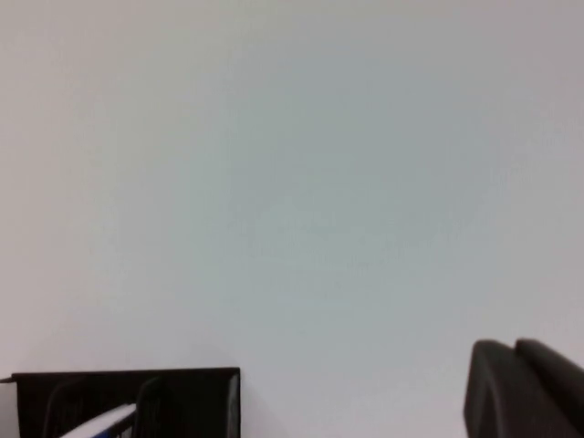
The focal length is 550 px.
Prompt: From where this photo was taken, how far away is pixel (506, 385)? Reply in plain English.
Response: From the viewpoint of this photo, pixel (506, 385) is 9.4 cm away.

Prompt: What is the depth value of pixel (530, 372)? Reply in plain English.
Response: Pixel (530, 372) lies at roughly 9.8 cm from the camera.

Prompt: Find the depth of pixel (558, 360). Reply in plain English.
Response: In camera coordinates, pixel (558, 360) has a depth of 10.3 cm.

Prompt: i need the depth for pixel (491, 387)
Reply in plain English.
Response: Measured from the camera, pixel (491, 387) is 10.1 cm away.

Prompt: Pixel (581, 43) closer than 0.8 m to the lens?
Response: Yes.

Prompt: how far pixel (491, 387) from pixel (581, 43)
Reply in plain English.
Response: The distance of pixel (491, 387) from pixel (581, 43) is about 35.7 cm.

